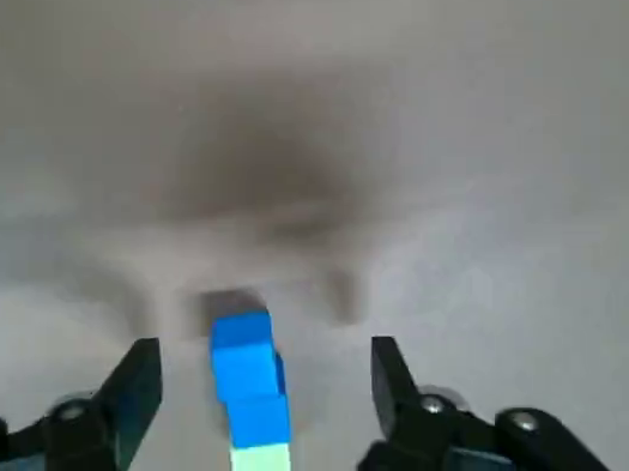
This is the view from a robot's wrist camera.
The straight-line distance between the gripper tips and the small blue magnetic cube at <260, 422> is 2 centimeters.
